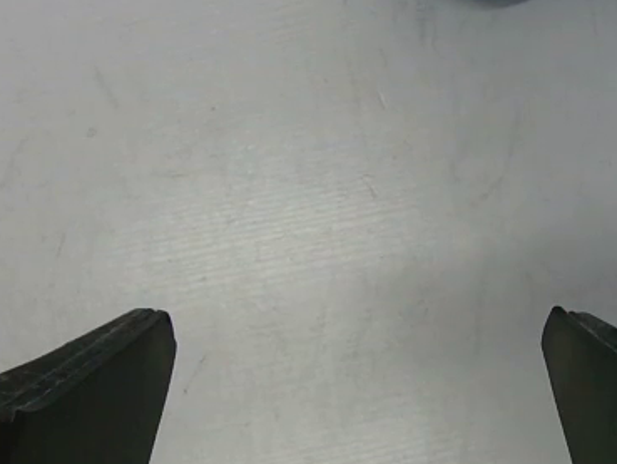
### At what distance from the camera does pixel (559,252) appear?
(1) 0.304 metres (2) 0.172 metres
1

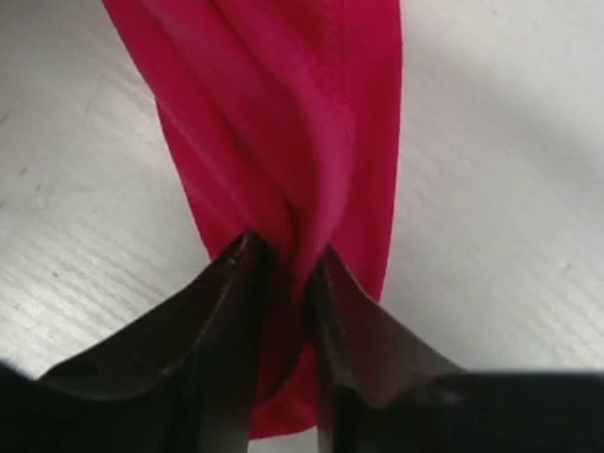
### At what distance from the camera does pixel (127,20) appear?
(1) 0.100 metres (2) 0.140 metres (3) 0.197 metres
2

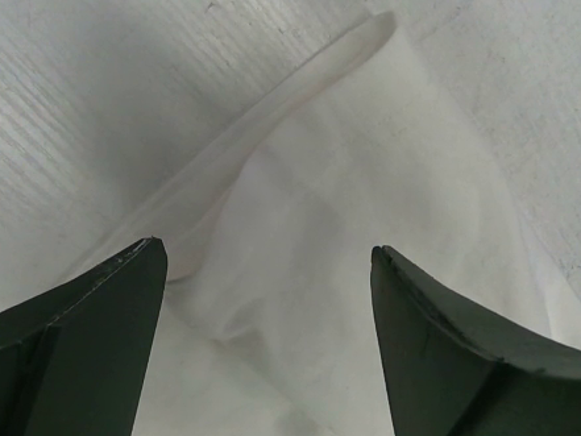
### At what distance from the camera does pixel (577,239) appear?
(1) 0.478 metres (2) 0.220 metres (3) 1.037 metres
2

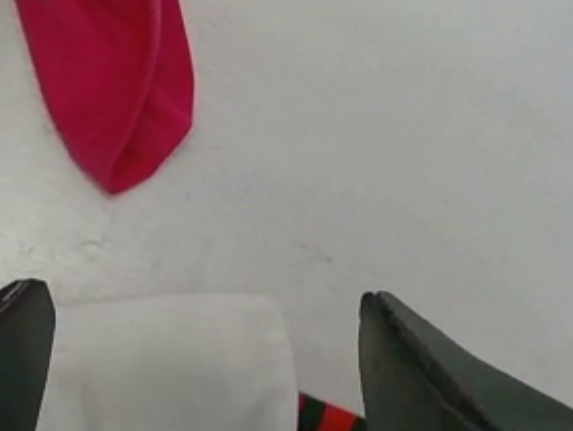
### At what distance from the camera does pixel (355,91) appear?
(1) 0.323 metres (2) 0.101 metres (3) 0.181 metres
1

